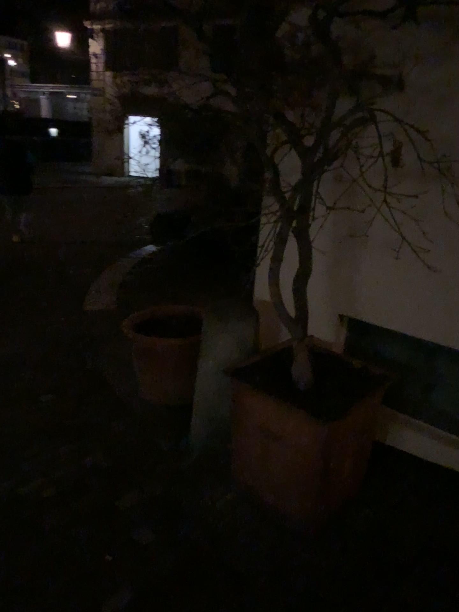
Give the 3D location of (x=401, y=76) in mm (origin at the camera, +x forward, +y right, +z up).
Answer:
(1914, 658, 847)

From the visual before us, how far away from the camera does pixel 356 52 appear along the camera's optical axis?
70.8 inches

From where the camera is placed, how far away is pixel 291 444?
1821 millimetres

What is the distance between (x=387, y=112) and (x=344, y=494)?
1488 millimetres

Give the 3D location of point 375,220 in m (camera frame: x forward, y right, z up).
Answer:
(2.03, 0.59, 0.32)

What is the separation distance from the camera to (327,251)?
2.31 metres

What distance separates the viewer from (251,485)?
2.10 meters

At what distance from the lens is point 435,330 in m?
2.06

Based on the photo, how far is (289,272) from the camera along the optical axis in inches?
100

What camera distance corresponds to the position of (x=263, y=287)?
2580 millimetres

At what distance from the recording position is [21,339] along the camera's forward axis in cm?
388

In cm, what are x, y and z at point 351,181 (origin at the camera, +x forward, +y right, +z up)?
(148, 36, 34)

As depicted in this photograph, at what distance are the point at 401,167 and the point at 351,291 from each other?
71 cm

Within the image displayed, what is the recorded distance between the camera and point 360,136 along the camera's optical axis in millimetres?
1635

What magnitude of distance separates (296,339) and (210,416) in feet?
2.30
